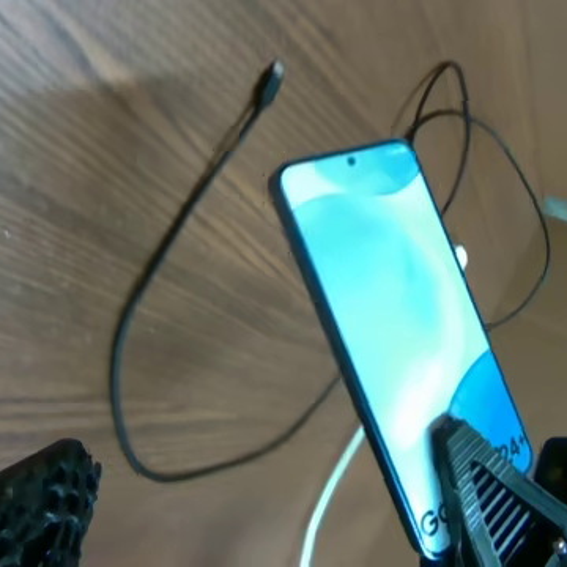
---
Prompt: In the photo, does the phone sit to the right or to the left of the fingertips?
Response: right

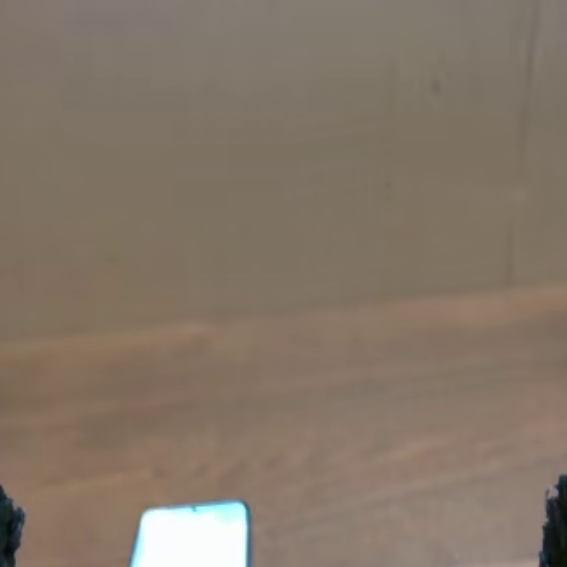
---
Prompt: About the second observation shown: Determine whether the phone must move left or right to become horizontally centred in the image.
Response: right

